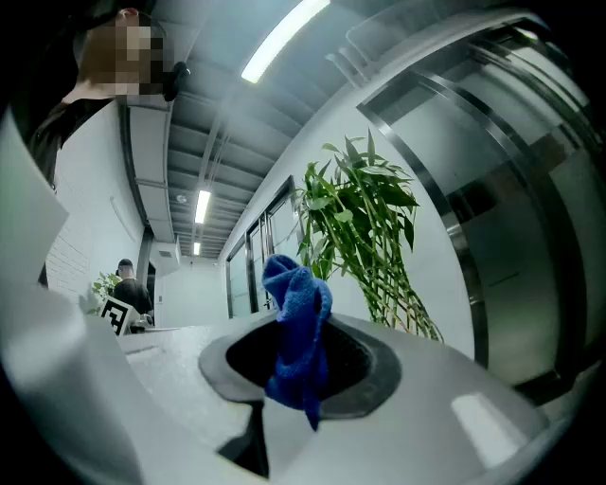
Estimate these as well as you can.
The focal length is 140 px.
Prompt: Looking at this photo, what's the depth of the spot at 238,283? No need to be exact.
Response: 3.4 meters

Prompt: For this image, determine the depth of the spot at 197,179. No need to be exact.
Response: 2.2 meters

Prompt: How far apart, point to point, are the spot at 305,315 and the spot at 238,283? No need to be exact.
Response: 3.9 meters

